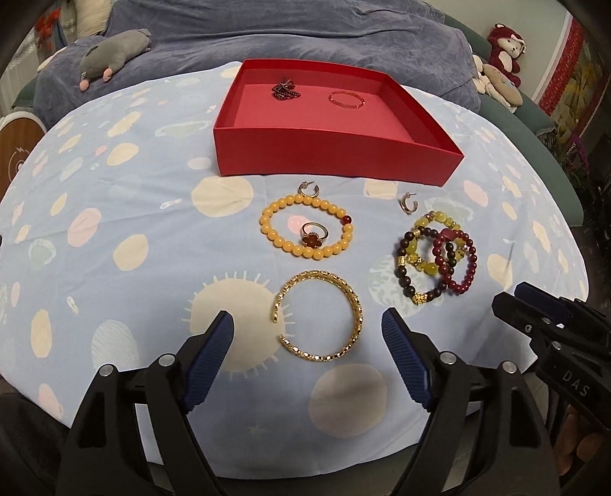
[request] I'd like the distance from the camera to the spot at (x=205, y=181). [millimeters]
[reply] The camera is 191 mm from the spot at (x=205, y=181).
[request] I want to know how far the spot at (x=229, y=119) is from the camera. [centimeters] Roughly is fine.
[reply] 21 cm, roughly.
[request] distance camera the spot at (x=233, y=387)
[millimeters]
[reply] The spot at (x=233, y=387) sits about 116 mm away.
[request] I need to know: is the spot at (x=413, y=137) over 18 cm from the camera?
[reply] Yes.
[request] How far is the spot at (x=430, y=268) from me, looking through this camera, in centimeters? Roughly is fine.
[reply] Looks like 17 cm.
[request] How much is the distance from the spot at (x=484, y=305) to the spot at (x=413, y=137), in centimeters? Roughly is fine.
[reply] Around 23 cm.
